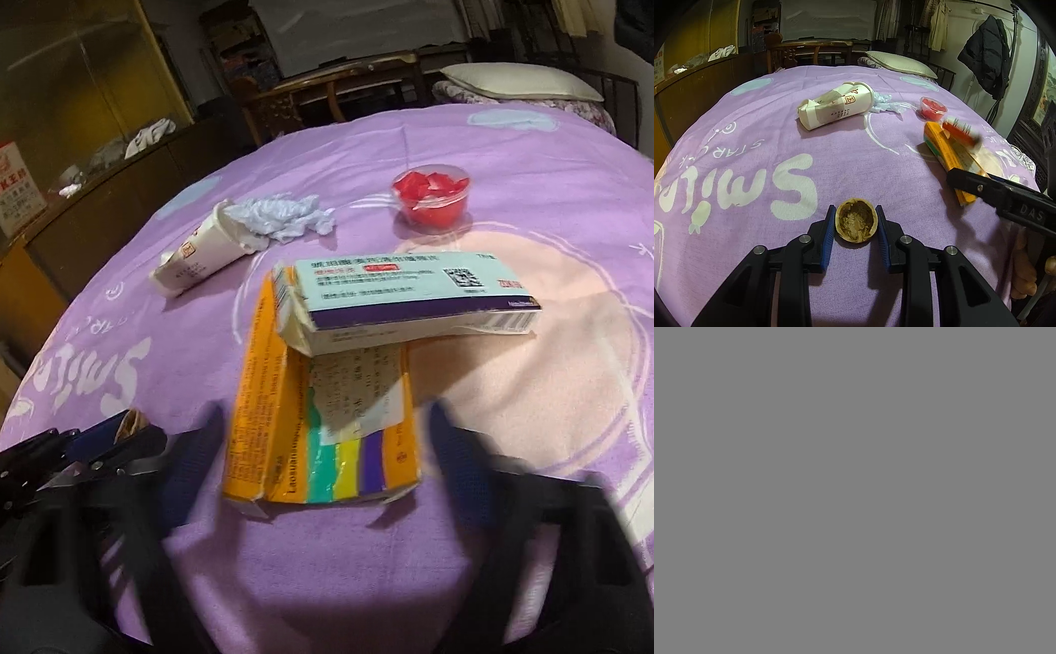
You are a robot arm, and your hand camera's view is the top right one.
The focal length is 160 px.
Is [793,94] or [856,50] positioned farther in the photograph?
[856,50]

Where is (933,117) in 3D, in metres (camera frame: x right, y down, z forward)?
(0.137, -0.094, 0.237)

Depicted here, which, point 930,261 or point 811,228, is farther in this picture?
point 811,228

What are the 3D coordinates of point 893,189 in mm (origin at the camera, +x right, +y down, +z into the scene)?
(34, 17, 138)

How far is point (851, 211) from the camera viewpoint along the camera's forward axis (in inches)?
4.56

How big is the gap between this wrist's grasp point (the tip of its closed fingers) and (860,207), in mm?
16

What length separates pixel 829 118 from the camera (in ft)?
0.57

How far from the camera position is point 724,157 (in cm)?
14.1

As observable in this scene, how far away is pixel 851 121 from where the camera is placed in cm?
20.5

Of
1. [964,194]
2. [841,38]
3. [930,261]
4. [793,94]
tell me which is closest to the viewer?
[930,261]

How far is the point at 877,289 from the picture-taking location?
0.262 feet

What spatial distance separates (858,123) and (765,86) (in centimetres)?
34.1

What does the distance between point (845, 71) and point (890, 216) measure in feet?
1.68

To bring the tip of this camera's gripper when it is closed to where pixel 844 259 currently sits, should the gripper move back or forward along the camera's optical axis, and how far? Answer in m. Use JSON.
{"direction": "back", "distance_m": 0.037}

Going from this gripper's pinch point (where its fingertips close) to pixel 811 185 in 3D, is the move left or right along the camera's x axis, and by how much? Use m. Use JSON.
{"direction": "left", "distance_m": 0.039}

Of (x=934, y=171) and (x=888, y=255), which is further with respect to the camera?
(x=934, y=171)

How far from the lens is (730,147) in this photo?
0.15 metres

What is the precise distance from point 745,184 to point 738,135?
10.3cm

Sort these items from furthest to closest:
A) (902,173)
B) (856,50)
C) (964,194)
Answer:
1. (856,50)
2. (902,173)
3. (964,194)

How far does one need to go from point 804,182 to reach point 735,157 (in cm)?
10.4

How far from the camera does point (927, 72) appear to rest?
1178 mm

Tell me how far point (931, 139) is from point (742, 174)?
211mm

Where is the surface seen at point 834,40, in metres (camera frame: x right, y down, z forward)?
(-0.258, -1.557, 1.344)

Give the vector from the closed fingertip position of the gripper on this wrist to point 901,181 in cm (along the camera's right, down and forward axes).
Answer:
(4.4, -2.4, 1.4)

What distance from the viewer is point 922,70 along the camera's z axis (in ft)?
3.79

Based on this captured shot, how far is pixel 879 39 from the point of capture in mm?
2155

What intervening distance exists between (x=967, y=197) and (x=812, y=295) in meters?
0.15
